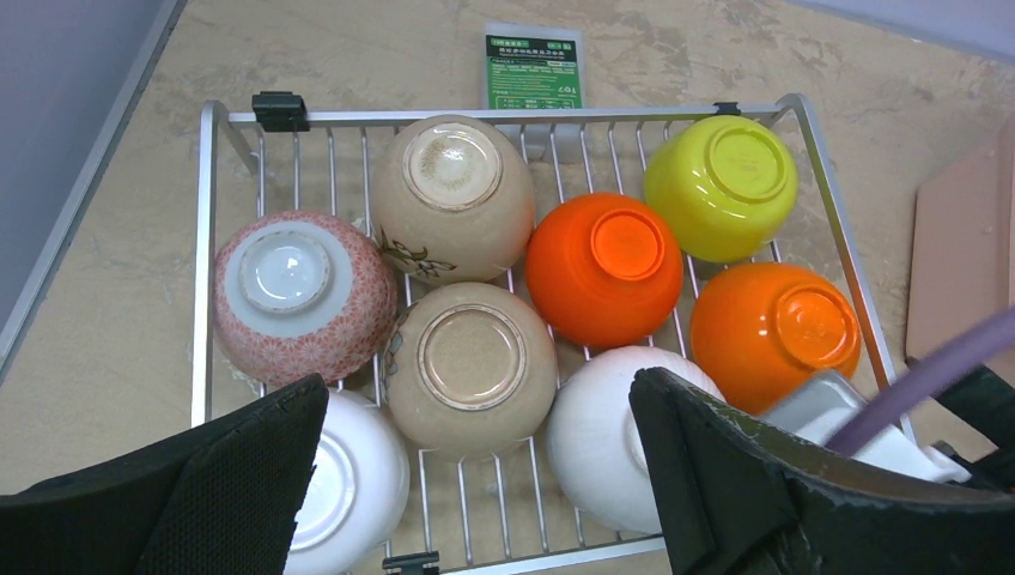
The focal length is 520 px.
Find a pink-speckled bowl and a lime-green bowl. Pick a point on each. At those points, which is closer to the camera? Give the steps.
Pink-speckled bowl: pixel (304, 280), depth ≈ 27.8 cm
Lime-green bowl: pixel (721, 174), depth ≈ 34.6 cm
Comparison: 27.8 < 34.6
Closer: pink-speckled bowl
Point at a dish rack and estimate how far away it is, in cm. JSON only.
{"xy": [226, 120], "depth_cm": 33.4}
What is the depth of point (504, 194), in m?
0.309
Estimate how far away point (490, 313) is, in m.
0.285
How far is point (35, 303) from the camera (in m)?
0.353
